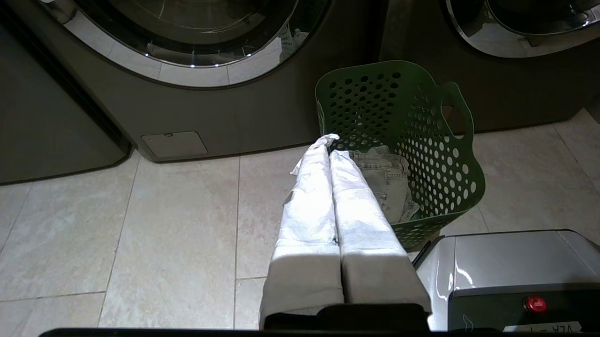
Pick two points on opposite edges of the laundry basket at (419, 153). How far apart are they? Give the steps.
Physical span: about 40.4 cm
Edge pixels: (359, 66), (461, 214)
Span in pixels = sqrt((461 - 359)^2 + (214 - 66)^2) = 180 px
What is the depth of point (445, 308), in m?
0.49
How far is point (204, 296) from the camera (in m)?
0.77
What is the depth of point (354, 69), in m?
0.72
